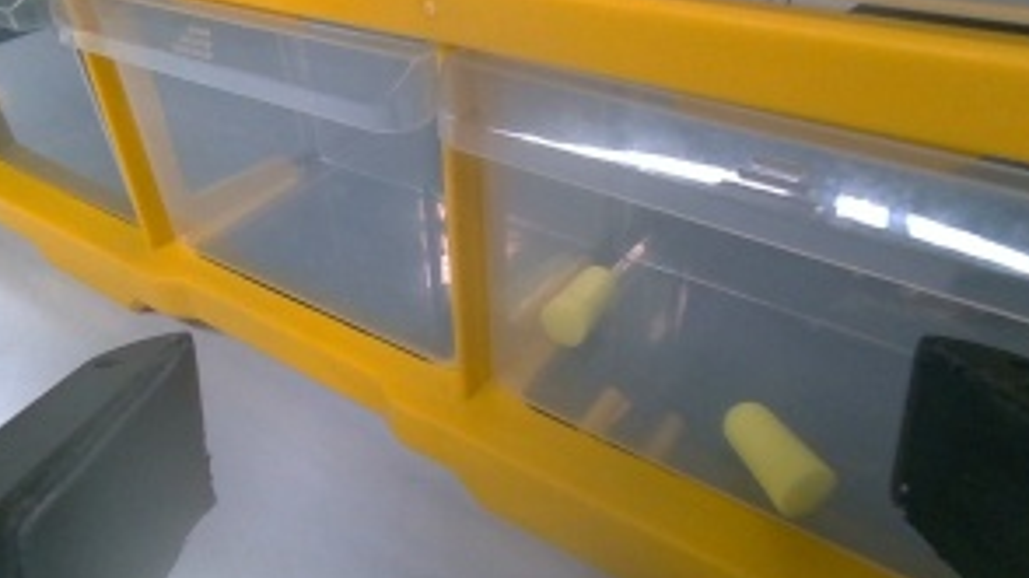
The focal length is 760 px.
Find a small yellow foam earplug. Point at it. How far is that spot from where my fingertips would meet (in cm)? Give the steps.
Where the fingertips would meet: at (538, 358), depth ≈ 11.2 cm
Small yellow foam earplug: at (792, 471), depth ≈ 13.8 cm
Forward = object depth − fingertip depth = 13.8 − 11.2 = 2.6 cm
Right of the fingertips ≈ 4.8 cm
Down from the fingertips ≈ 2.2 cm
Straight-line distance = √(forward² + right² + down²) = √(2.6² + 4.8² + 2.2²) = 5.9 cm
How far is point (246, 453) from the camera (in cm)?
19.9
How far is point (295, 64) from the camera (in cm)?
14.4
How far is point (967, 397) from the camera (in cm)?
8.2
